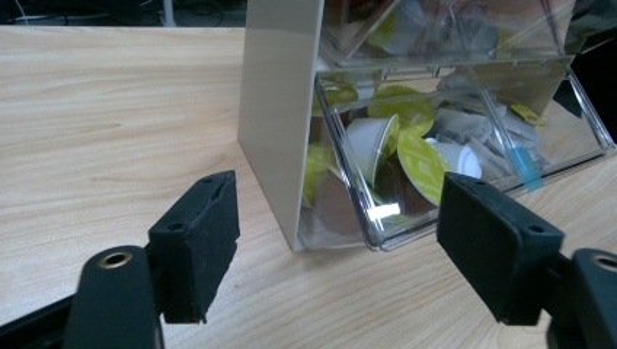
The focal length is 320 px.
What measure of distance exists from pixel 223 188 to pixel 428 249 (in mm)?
221

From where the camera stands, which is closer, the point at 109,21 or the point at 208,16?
the point at 109,21

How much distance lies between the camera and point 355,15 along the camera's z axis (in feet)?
0.50

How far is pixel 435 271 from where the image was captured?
9.69 inches

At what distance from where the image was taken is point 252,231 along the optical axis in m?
0.23

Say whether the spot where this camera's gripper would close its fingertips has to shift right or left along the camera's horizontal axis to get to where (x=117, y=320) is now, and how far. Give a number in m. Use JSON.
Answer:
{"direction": "left", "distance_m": 0.038}

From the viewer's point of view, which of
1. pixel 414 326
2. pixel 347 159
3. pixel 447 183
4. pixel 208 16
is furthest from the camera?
pixel 208 16

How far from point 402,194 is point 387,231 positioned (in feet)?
0.10

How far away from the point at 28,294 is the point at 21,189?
0.08 m

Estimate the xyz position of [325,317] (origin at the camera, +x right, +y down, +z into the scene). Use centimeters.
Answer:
(1.1, 9.3, 20.4)

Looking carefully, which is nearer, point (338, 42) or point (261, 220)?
point (338, 42)

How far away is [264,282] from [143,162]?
0.14 metres

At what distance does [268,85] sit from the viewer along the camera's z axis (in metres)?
0.20

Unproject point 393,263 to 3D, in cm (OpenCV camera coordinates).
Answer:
(6.5, 6.8, 24.2)

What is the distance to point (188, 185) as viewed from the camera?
24.7cm

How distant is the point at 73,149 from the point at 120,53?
148 mm

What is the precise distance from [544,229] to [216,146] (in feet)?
0.84

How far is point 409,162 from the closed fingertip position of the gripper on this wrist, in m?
0.08

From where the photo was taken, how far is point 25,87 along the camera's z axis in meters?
0.27

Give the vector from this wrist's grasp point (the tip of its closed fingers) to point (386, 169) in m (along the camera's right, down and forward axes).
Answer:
(0.037, -0.011, 0.075)

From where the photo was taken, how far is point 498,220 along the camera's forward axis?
0.07m

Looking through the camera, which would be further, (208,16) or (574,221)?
(208,16)

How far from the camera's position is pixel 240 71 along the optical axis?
0.37 m

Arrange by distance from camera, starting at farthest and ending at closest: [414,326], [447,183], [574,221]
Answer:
[574,221]
[414,326]
[447,183]

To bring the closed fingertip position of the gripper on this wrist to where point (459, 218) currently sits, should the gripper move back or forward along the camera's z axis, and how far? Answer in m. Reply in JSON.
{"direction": "back", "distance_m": 0.033}

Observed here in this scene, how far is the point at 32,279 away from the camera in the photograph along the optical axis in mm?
180

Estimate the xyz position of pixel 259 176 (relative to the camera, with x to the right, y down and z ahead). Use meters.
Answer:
(-0.040, 0.001, 0.258)
